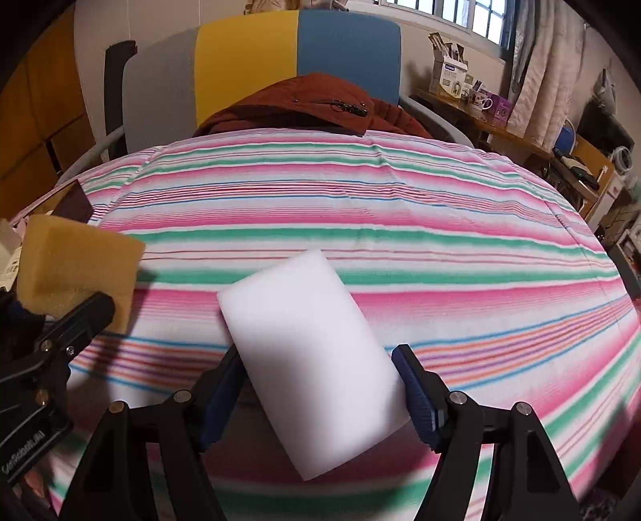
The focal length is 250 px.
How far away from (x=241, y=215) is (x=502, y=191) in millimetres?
355

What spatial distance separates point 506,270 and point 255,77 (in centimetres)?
90.9

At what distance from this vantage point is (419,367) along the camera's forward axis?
9.0 centimetres

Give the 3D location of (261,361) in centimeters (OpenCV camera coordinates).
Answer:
(-2.4, 3.4, 9.8)

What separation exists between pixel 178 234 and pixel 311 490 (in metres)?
0.204

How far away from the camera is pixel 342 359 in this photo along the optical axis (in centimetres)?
9.8

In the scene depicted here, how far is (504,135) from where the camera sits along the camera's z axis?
1.825 ft

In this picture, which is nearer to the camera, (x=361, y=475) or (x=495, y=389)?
(x=361, y=475)

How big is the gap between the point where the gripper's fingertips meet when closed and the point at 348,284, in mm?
49

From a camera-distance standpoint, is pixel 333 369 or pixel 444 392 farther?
pixel 333 369

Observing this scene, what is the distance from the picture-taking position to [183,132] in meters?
0.718

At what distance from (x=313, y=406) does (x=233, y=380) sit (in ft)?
0.113

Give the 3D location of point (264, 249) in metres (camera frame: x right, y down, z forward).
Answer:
(-0.040, -0.023, 0.176)

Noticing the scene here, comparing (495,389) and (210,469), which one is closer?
(210,469)

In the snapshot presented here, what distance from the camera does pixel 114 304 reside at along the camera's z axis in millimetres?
100

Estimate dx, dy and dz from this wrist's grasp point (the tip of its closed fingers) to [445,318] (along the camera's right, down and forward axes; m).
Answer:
(0.082, -0.012, 0.017)

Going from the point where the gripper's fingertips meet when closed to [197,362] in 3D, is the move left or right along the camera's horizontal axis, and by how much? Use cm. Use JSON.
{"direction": "left", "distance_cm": 6.9}

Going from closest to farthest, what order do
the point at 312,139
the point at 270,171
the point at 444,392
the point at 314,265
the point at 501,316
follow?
the point at 444,392
the point at 314,265
the point at 501,316
the point at 270,171
the point at 312,139

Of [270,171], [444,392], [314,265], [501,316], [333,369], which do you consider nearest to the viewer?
[444,392]

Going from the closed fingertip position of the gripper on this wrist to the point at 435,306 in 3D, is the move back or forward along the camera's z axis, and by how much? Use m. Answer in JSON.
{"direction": "forward", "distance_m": 0.023}

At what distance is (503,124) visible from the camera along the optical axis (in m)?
0.693

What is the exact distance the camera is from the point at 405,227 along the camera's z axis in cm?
20.1

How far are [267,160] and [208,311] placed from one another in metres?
0.207

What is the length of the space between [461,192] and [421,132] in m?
0.252

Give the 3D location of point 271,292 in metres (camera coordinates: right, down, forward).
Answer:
(-0.022, 0.005, 0.113)

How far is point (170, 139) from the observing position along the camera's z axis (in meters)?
0.728

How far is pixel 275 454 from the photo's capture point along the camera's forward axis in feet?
0.306
